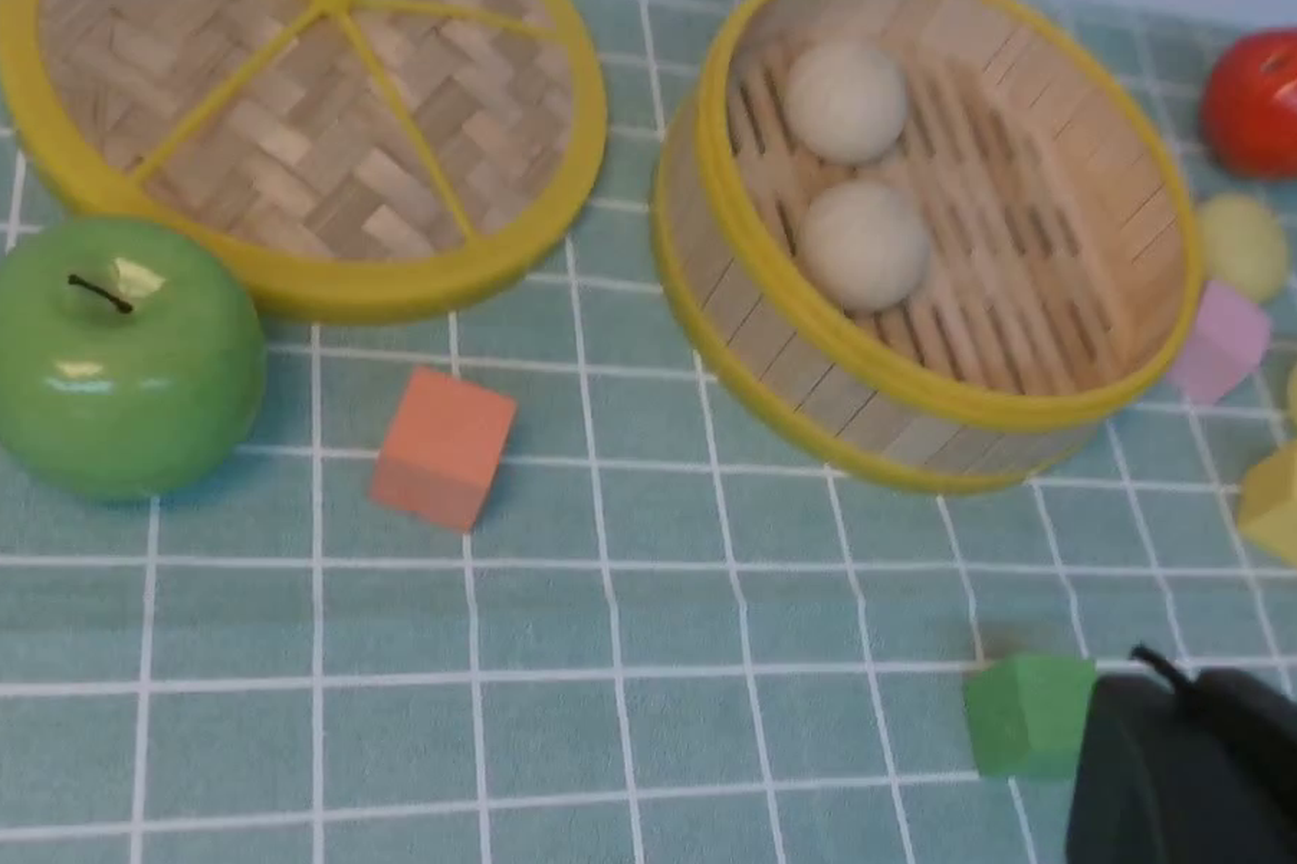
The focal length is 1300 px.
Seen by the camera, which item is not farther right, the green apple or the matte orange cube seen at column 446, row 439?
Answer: The green apple
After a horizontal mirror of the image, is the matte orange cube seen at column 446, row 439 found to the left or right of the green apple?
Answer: Left
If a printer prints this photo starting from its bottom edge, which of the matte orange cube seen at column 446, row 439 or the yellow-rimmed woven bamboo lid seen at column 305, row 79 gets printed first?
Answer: The matte orange cube
